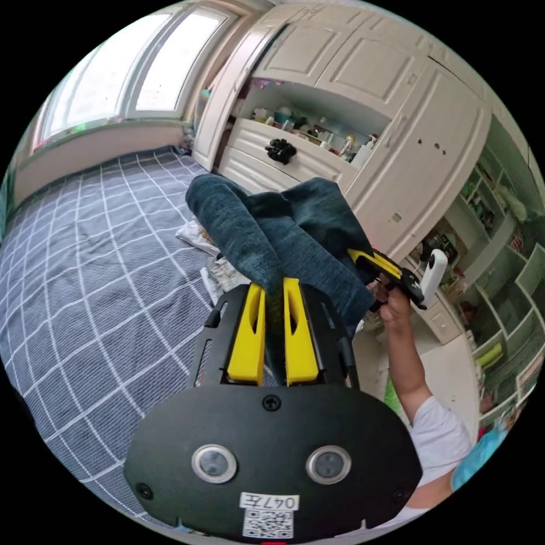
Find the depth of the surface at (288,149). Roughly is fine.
~29 inches

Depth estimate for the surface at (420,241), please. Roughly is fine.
~23 inches

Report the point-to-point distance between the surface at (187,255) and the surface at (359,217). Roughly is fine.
~31 inches

